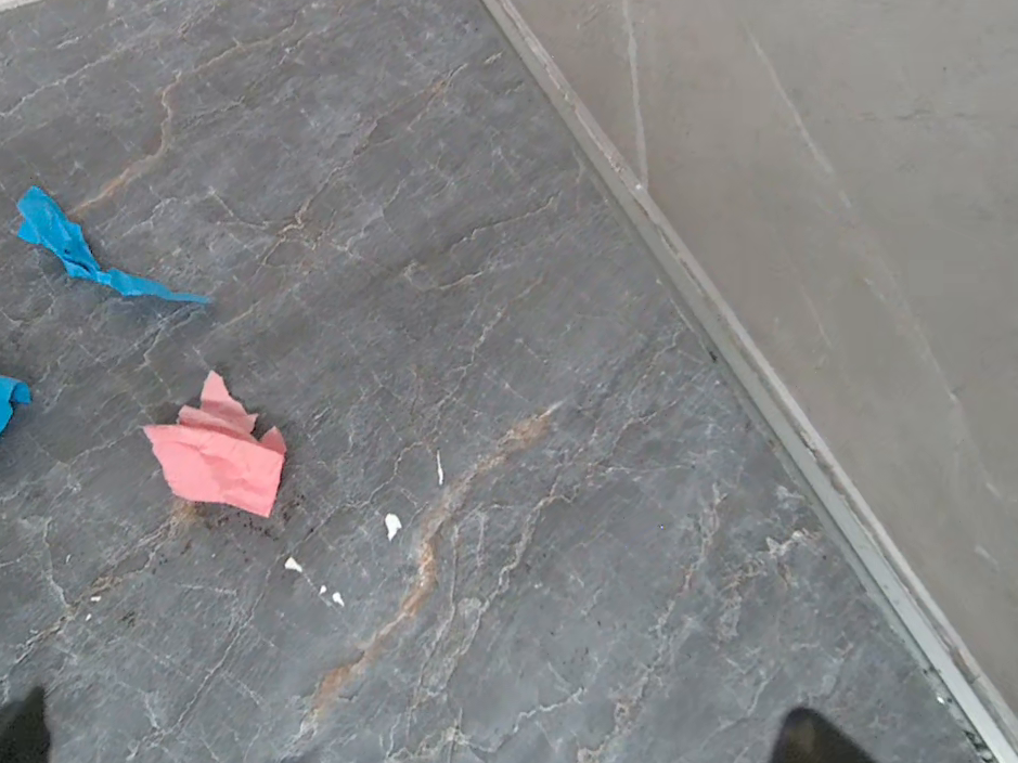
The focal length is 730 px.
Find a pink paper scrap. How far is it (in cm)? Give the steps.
Position in the image: (215, 460)
Opposite edges: (178, 416), (272, 504)
Size in the image = sqrt((272 - 178)^2 + (504 - 416)^2) = 129 px
Real size ≈ 6.1 cm
Distance from the camera = focal length * real size / size in the image = 730 * 6.1 / 129 = 34.5 cm
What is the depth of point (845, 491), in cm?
39.3
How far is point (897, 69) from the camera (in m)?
0.294
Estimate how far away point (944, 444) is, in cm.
33.2
